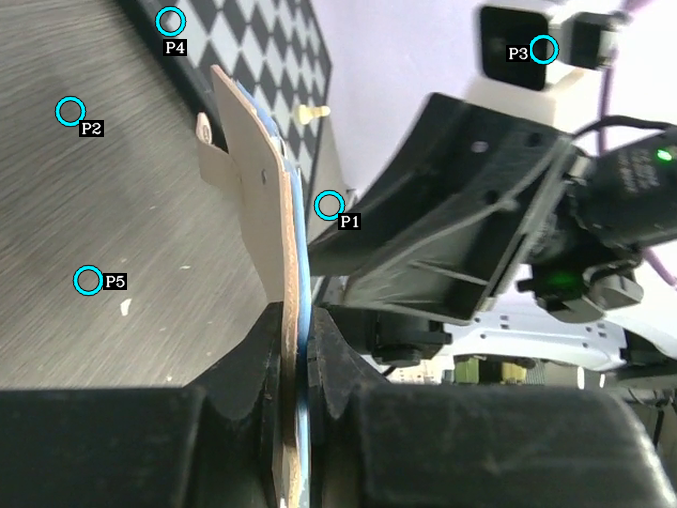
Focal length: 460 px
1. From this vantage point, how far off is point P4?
11.4 in
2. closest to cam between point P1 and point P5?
point P5
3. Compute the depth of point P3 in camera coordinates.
8.8 in
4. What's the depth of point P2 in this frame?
9.1 in
